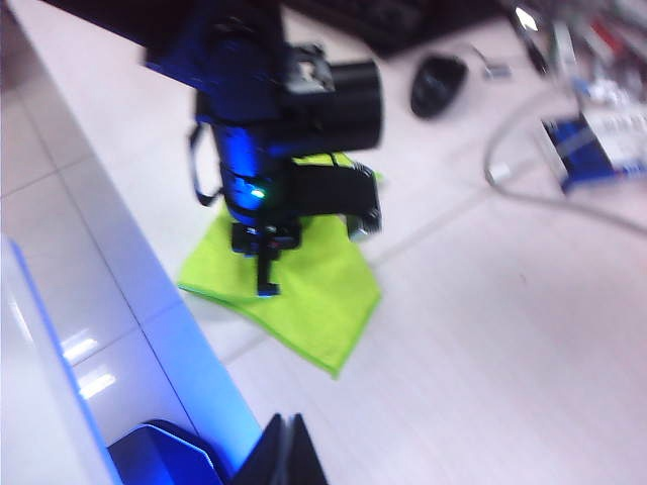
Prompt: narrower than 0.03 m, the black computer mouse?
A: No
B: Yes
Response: A

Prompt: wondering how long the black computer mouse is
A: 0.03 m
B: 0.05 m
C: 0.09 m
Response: C

